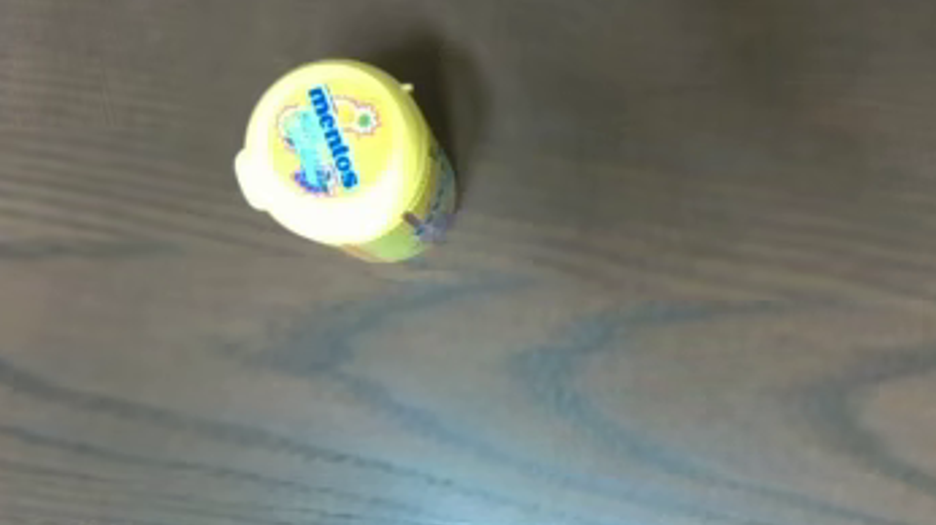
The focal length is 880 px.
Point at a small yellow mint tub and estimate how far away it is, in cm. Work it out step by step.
Location: (344, 169)
Endpoints: (323, 241), (386, 74)
Apparent size = sqrt((386 - 323)^2 + (241 - 74)^2) = 178 px
Real size ≈ 5.4 cm
Depth = focal length * real size / apparent size = 880 * 5.4 / 178 = 26.7 cm
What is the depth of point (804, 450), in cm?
33.9
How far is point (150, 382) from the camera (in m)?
0.350
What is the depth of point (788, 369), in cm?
34.2
